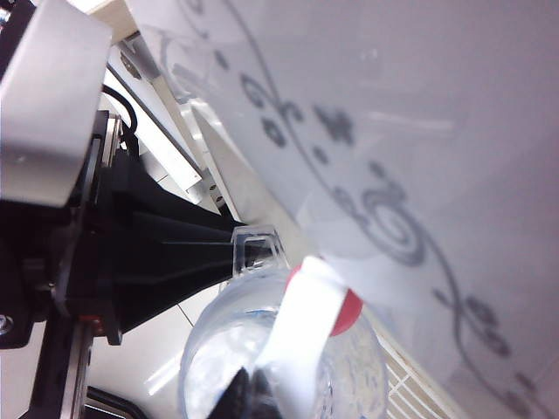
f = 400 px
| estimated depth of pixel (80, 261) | 6 inches. |
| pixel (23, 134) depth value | 4 inches. |
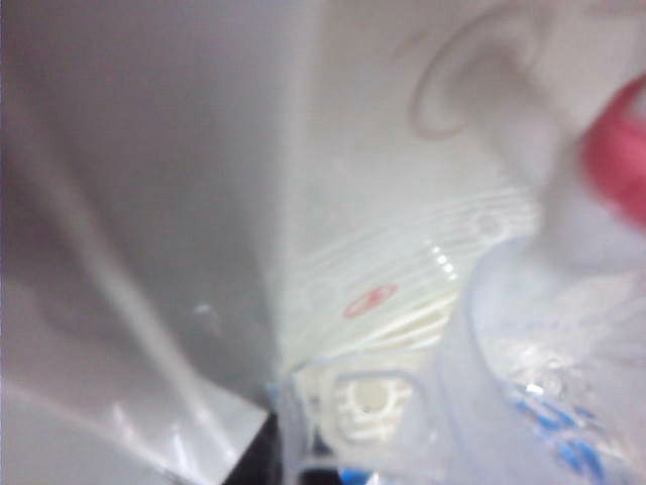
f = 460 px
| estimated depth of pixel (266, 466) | 3 inches. |
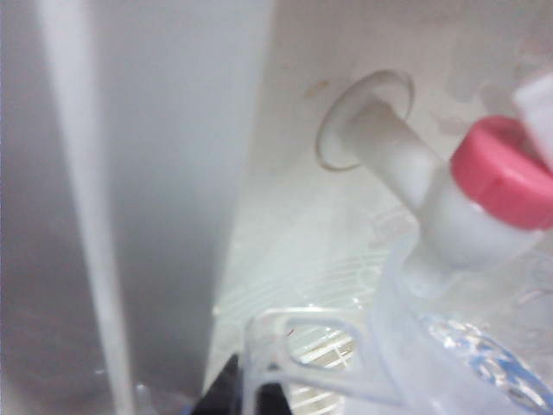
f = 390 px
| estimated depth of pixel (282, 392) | 3 inches. |
